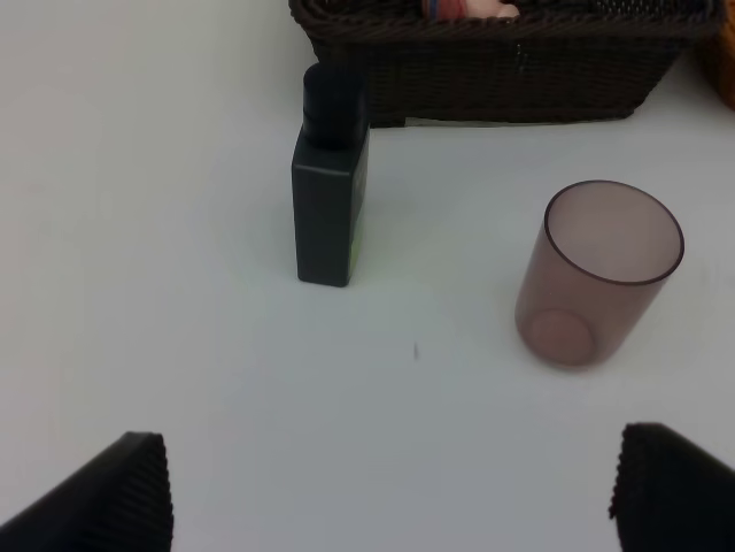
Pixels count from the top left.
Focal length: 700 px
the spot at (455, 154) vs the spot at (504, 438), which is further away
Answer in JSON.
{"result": "spot at (455, 154)"}
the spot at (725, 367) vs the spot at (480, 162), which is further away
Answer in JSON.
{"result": "spot at (480, 162)"}
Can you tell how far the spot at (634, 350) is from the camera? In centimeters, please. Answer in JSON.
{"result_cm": 42.5}
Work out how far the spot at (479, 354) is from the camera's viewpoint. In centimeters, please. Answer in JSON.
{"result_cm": 42.0}
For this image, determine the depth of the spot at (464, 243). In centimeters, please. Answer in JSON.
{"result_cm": 47.7}
